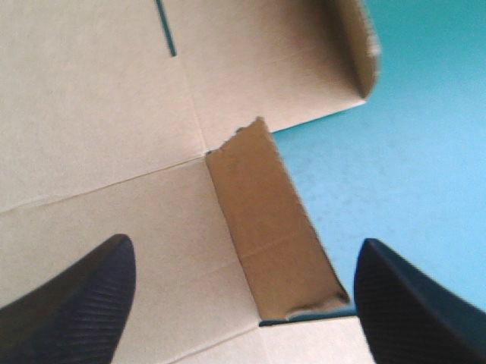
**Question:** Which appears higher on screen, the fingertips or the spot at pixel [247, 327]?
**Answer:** the fingertips

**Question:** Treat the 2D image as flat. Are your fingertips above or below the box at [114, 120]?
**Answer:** below

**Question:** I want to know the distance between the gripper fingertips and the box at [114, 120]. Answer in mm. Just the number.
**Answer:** 135

